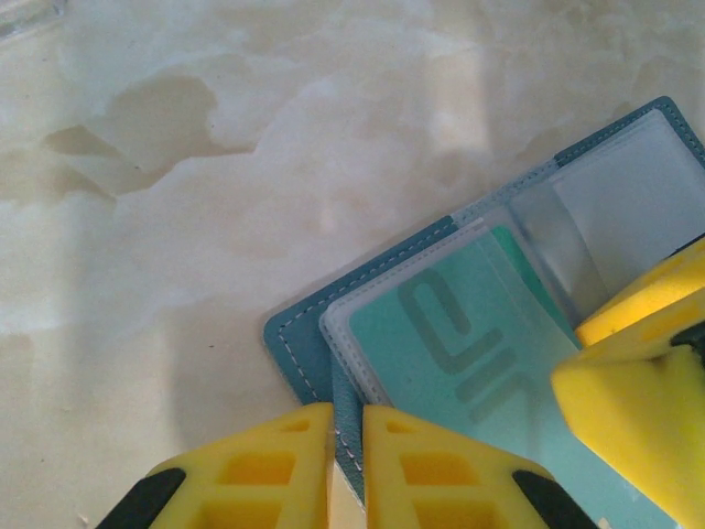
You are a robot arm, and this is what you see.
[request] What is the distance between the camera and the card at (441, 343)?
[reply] about 3.9 in
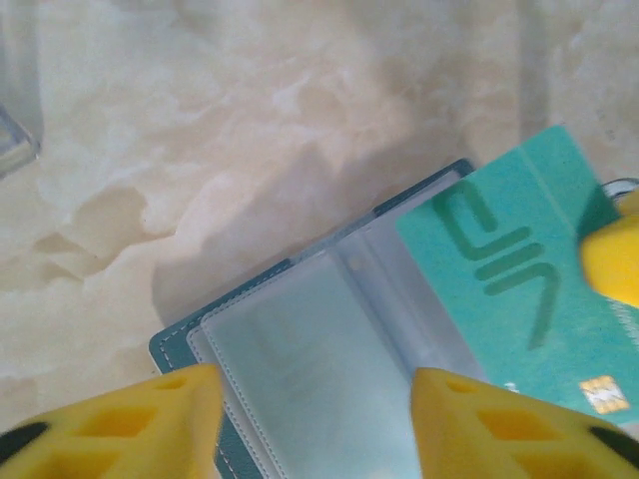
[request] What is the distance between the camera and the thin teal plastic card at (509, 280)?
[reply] about 4.6 in
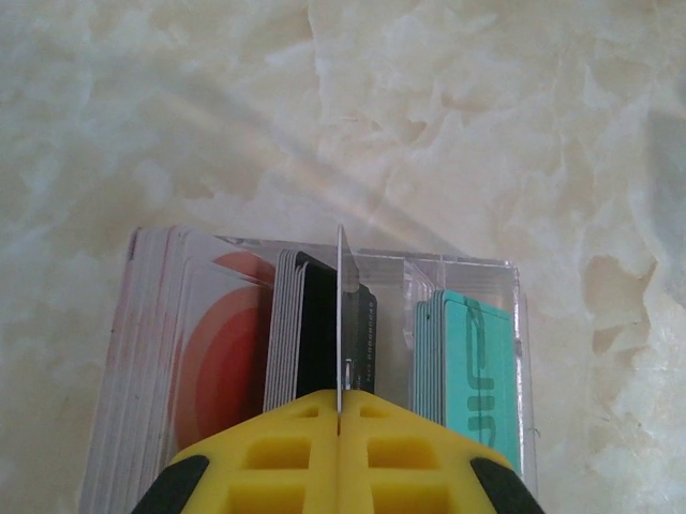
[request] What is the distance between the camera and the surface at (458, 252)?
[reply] about 6.9 in
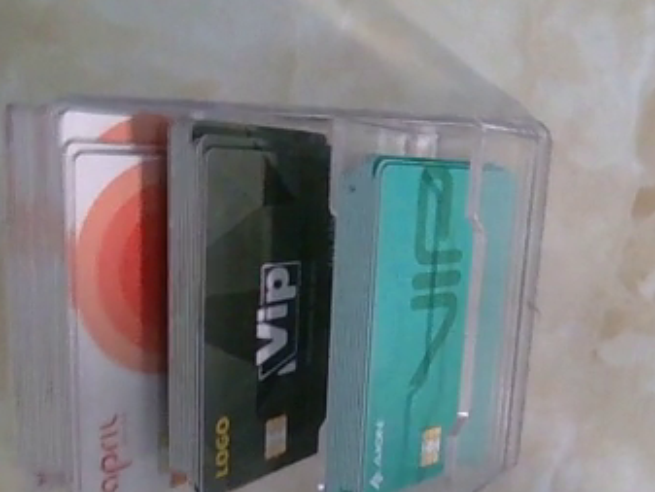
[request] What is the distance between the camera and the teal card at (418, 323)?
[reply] about 7.6 in
